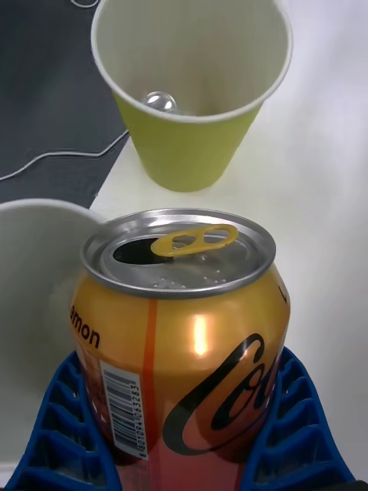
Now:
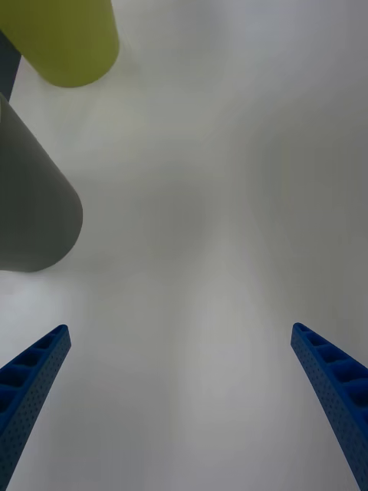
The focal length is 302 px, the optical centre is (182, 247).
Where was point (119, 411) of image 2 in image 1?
out of view
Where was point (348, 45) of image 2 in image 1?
out of view
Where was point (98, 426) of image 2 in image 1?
out of view
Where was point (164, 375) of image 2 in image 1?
out of view
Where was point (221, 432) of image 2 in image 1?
out of view
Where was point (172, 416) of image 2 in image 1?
out of view
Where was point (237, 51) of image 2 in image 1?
[336, 214]
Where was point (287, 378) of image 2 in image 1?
out of view
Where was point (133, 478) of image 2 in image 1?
out of view
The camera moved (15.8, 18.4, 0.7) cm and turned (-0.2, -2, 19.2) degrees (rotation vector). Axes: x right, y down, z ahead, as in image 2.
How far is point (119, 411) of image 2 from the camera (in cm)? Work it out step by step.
Match in image 1: out of view, so can't triangulate
Depth: about 38.4 cm
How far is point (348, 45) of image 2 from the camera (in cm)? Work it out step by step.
Match in image 1: out of view, so can't triangulate
Depth: about 48.1 cm
